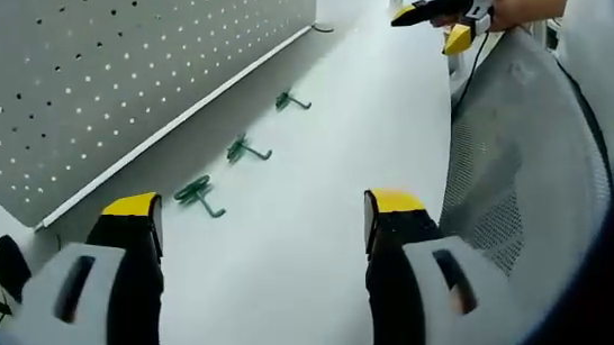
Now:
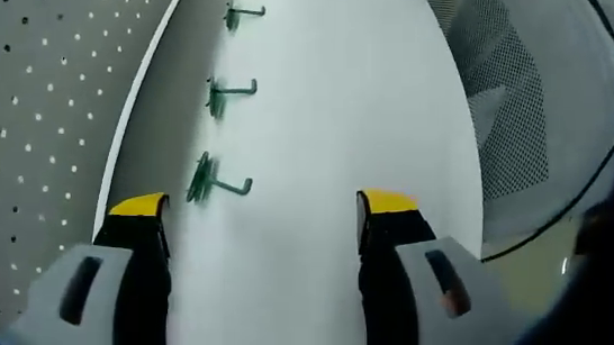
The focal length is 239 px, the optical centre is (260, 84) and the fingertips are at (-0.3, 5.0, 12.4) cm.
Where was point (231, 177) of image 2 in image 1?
[214, 202]
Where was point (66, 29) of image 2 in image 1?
[146, 54]
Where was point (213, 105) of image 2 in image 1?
[232, 152]
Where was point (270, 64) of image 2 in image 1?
[292, 146]
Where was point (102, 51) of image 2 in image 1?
[164, 84]
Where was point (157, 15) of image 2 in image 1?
[223, 77]
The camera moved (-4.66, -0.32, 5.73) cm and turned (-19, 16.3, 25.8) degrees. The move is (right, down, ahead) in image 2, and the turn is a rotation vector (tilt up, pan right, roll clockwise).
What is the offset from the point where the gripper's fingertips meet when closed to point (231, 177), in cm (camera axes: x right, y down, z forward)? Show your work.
Same point in image 1: (214, 202)
Lens distortion: too large to triangulate
Depth ≈ 18.1 cm
Right of the camera ≈ -2.4 cm
Down from the camera ≈ 7.5 cm
Offset = (right, down, depth) - fingertips = (-2.4, 7.5, 18.1) - (-0.3, 5.0, 12.4) = (-2.1, 2.5, 5.7) cm
Would closing now pinch that exact spot? no
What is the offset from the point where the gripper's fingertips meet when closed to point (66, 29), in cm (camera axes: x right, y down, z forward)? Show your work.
Same point in image 1: (146, 54)
Lens distortion: too large to triangulate
Depth ≈ 14.6 cm
Right of the camera ≈ -16.2 cm
Down from the camera ≈ -4.6 cm
Offset = (right, down, depth) - fingertips = (-16.2, -4.6, 14.6) - (-0.3, 5.0, 12.4) = (-15.9, -9.6, 2.2) cm
Would closing now pinch that exact spot? no
